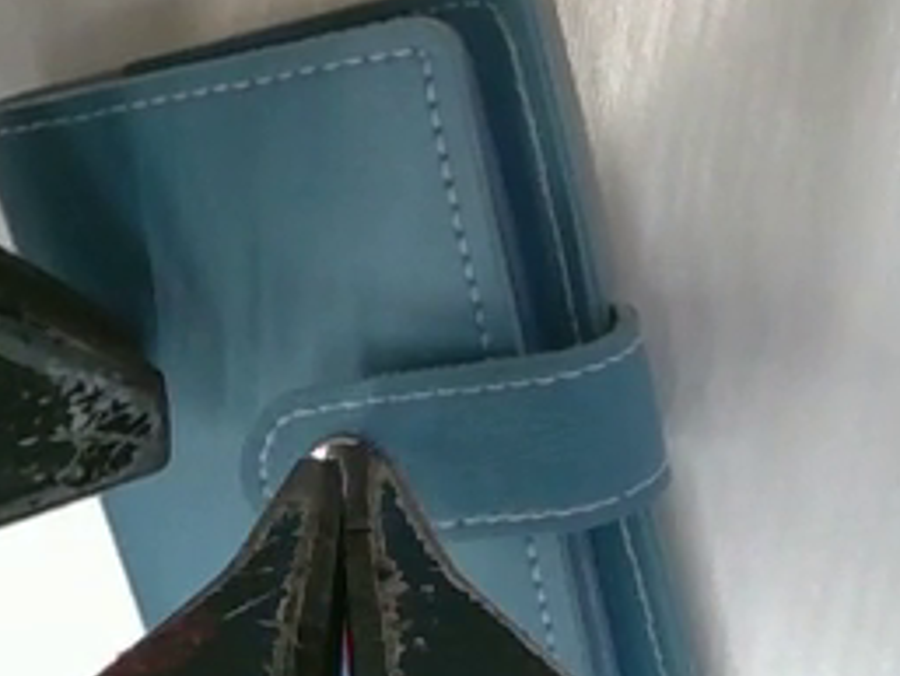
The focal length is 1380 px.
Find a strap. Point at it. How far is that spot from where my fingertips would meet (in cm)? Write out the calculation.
Where the fingertips would meet: at (347, 485), depth ≈ 14.9 cm
Strap: at (541, 443), depth ≈ 15.7 cm
Ahead = object depth − fingertip depth = 15.7 − 14.9 = 0.8 cm
Right of the fingertips ≈ 2.2 cm
Down from the fingertips ≈ -0.4 cm
Total distance = √(ahead² + right² + down²) = √(0.8² + 2.2² + (-0.4)²) = 2.4 cm
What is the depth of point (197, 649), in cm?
9.2
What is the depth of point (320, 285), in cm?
16.7
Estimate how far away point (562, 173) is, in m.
0.160
